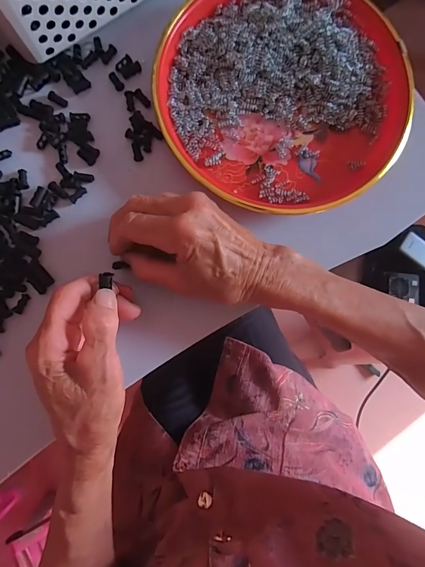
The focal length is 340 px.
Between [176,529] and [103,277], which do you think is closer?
[103,277]

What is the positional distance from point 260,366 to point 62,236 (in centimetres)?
27.1

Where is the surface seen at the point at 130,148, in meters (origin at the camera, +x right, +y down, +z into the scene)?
(-0.073, -0.121, 0.303)

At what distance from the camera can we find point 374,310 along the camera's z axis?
0.254 metres

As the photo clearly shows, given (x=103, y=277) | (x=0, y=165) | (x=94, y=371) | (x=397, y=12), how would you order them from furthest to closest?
1. (x=397, y=12)
2. (x=0, y=165)
3. (x=103, y=277)
4. (x=94, y=371)

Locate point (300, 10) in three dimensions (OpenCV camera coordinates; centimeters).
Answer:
(7.8, -24.2, 29.5)

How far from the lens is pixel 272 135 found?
12.05 inches

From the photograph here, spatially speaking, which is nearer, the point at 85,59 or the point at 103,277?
the point at 103,277

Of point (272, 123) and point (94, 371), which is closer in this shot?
point (94, 371)

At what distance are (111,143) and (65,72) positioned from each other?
3.06 inches

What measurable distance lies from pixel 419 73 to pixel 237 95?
1.540m

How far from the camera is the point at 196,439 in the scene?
39.7cm

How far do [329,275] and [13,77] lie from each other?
323mm

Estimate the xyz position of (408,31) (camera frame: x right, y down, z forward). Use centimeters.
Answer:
(76.9, -98.8, 130.0)

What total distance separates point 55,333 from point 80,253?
0.094m

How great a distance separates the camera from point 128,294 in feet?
0.888

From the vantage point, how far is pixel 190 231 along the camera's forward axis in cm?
22.0

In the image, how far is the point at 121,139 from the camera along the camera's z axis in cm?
30.2

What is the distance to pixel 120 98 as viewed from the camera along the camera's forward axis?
0.305 meters

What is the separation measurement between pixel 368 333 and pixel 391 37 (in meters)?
0.261

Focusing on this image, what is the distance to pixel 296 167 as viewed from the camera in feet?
0.999

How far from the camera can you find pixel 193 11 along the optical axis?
0.958 feet

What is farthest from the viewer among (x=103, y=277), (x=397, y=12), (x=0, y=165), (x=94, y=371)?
(x=397, y=12)
